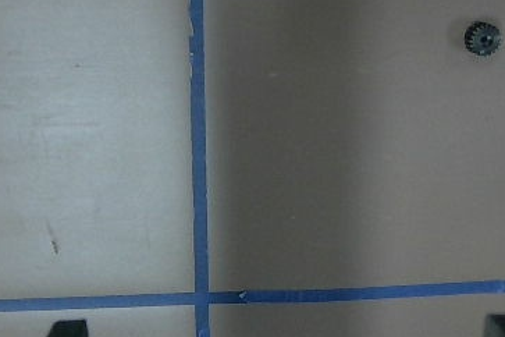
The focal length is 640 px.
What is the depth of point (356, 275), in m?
0.47
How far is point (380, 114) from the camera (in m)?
0.44
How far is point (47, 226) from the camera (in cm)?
45.0
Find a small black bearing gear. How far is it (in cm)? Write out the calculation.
Location: (483, 39)
Edges: (465, 38), (501, 38)
Apparent size = 501 − 465 = 36 px
Actual size ≈ 2.4 cm
Distance from the camera = focal length × actual size / apparent size = 640 × 2.4 / 36 = 42.7 cm
